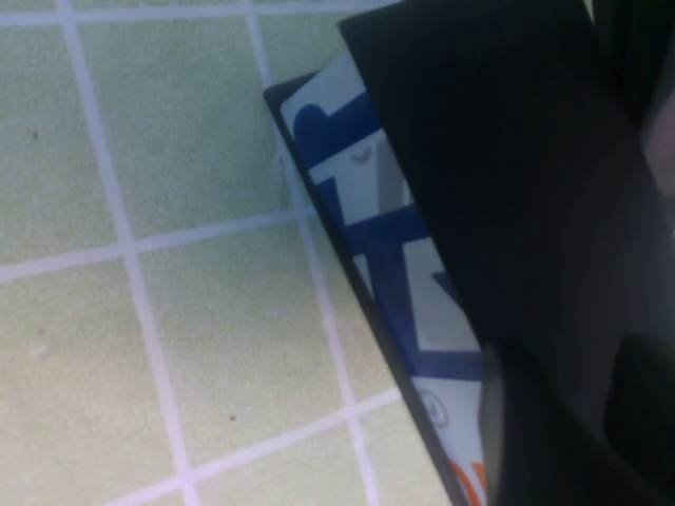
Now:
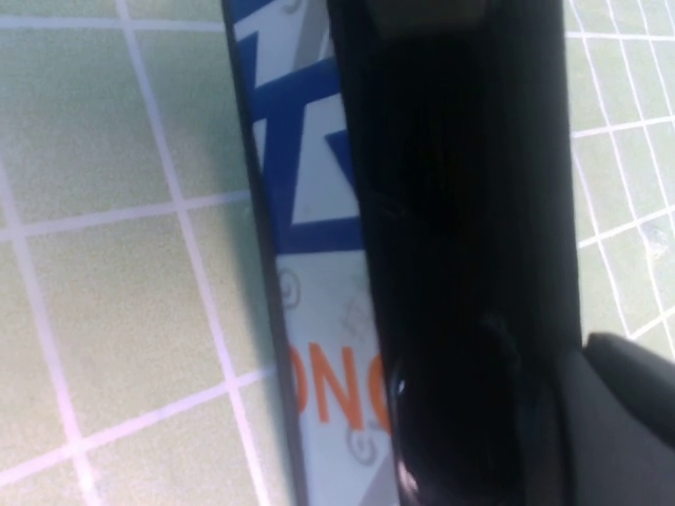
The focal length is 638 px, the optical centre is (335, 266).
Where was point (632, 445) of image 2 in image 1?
on the gripper
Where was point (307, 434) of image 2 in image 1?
hidden
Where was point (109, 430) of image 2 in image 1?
[373, 397]
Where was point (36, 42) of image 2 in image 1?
[311, 28]
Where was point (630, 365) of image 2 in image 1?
on the gripper
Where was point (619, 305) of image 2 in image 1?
out of view
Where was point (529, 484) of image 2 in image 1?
moved
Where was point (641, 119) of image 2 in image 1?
out of view
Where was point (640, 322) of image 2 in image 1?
out of view
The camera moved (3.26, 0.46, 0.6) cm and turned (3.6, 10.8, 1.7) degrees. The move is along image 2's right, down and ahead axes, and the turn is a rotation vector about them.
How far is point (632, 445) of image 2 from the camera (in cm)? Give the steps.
Match in image 1: it moves with the camera, so can't triangulate
Depth by eye: about 7.8 cm
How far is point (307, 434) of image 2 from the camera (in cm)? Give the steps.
Match in image 1: hidden, so can't triangulate
Depth by eye: about 15.9 cm
